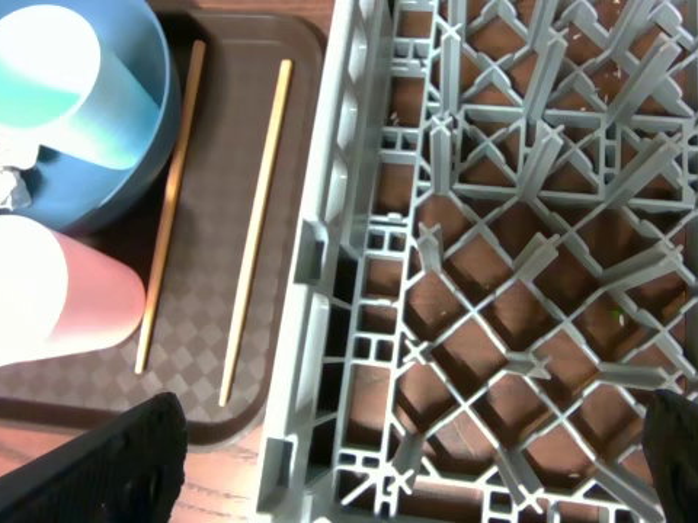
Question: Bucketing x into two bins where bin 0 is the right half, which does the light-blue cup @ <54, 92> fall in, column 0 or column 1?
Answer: column 1

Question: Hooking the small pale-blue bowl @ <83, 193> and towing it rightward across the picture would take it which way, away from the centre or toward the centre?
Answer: toward the centre

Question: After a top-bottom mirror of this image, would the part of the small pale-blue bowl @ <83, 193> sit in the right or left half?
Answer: left

